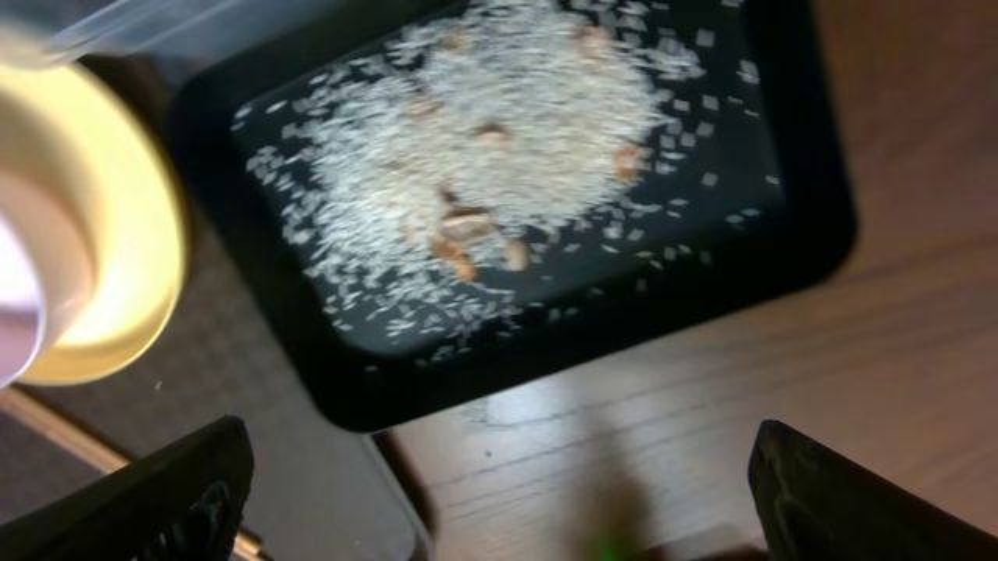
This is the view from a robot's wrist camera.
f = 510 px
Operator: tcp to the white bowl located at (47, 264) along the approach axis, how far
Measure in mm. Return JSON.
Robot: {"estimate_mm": 149}
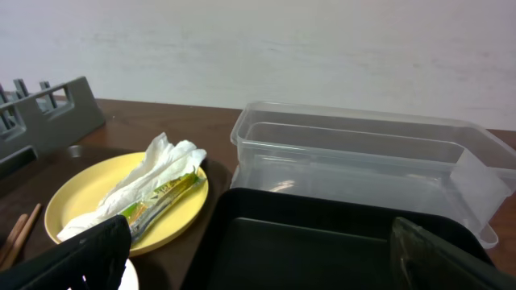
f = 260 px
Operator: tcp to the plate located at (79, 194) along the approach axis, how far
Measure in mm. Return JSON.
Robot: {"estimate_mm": 209}
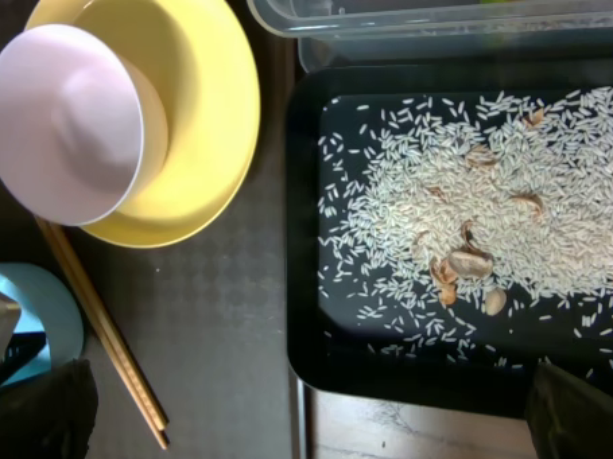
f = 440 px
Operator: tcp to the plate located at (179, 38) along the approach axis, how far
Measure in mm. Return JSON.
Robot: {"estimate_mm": 239}
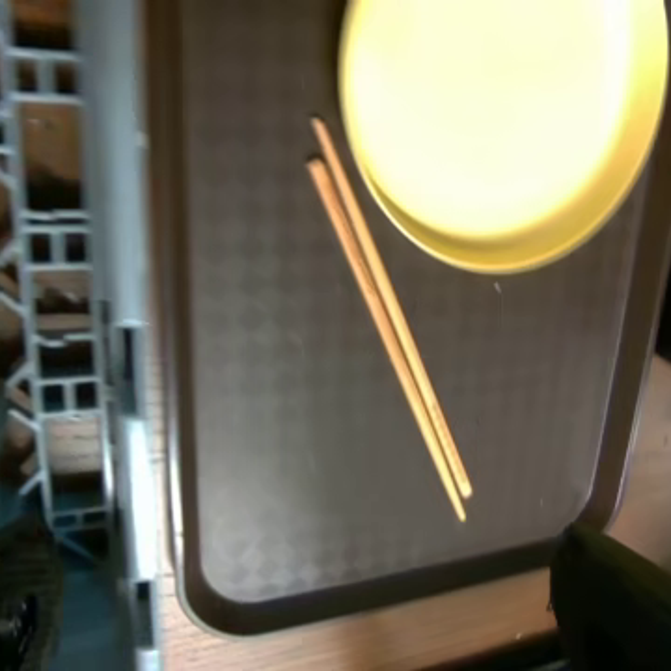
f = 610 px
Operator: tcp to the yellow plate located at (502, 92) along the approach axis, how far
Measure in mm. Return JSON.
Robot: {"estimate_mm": 261}
